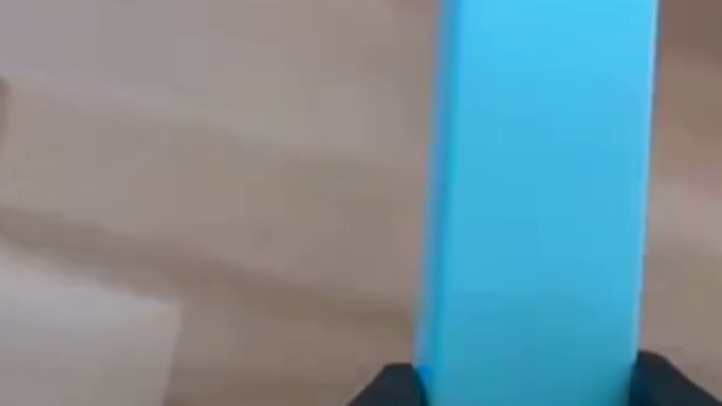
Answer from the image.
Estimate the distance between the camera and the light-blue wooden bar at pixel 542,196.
In camera coordinates, the light-blue wooden bar at pixel 542,196 has a depth of 98 millimetres.
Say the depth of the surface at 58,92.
Looking through the camera, the surface at 58,92 is about 193 millimetres away.
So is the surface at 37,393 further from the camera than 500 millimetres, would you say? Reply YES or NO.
NO
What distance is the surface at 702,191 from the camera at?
In this image, the depth of the surface at 702,191 is roughly 200 millimetres.
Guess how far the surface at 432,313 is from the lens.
Relative to the camera, the surface at 432,313 sits at a depth of 98 millimetres.
